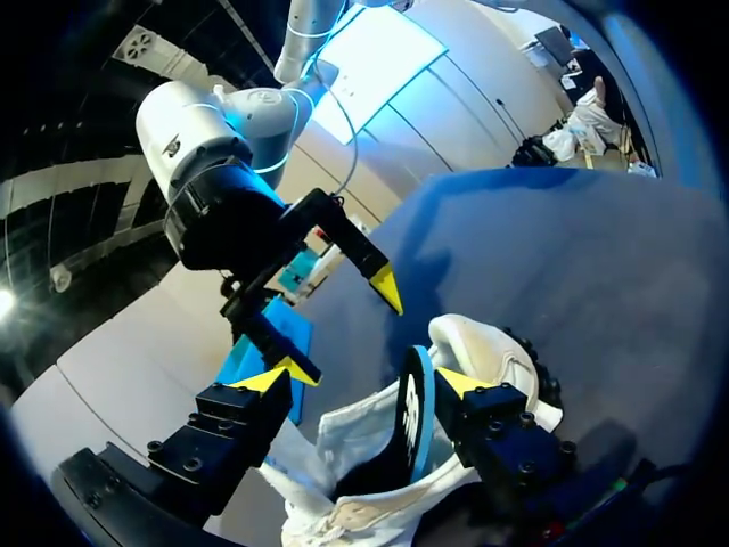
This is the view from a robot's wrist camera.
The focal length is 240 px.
Looking through the camera, the shoe located at (491, 348) is about 0.103 m away.
The range offset of pixel (537, 236) beyond pixel (523, 435) is 0.202 m.
From the viewpoint of this photo, pixel (441, 383) is 0.087 m away.
